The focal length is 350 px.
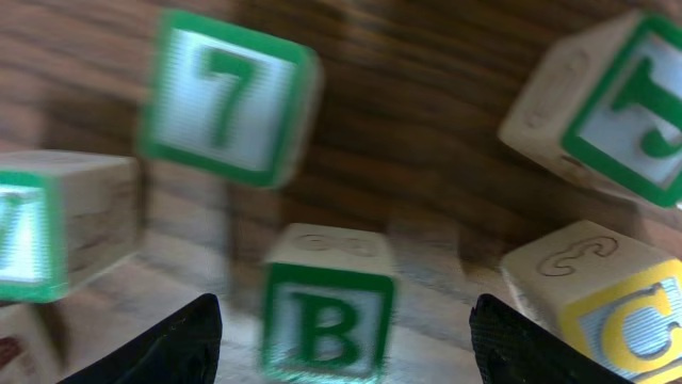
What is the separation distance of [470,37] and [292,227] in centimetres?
7.3

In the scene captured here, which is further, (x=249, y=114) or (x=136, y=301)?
(x=136, y=301)

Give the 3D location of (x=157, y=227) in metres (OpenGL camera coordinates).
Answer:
(-0.058, -0.011, -0.107)

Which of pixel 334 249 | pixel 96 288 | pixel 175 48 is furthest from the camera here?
pixel 96 288

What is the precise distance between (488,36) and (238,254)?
0.10 m

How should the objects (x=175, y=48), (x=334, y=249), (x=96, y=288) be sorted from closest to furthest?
(x=175, y=48)
(x=334, y=249)
(x=96, y=288)

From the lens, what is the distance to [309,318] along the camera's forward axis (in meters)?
0.08

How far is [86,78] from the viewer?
9.9cm

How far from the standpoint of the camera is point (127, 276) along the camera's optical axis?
0.362 ft

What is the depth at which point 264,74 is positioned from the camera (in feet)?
0.22

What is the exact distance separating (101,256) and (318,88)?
74mm

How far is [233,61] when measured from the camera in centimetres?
6.7

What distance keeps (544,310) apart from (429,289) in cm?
3.2

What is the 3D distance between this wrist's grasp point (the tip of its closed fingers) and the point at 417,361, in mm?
39

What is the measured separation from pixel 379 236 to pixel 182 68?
0.07m

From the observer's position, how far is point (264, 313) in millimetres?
78

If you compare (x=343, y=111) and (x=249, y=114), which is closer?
(x=249, y=114)

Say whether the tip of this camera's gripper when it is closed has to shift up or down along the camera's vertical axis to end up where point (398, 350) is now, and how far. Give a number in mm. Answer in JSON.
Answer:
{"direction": "down", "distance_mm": 18}

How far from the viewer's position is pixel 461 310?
11.0cm

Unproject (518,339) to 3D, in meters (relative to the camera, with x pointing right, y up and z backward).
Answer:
(0.037, -0.031, -0.072)

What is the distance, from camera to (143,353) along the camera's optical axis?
6.2cm

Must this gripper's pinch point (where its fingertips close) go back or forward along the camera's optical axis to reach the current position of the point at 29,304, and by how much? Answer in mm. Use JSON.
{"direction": "forward", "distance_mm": 17}

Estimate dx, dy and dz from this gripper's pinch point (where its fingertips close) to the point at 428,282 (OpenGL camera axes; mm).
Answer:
(28, 6, -13)

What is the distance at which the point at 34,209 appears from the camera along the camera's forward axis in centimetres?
7.4

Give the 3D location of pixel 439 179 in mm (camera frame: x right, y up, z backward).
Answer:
(28, 4, -102)
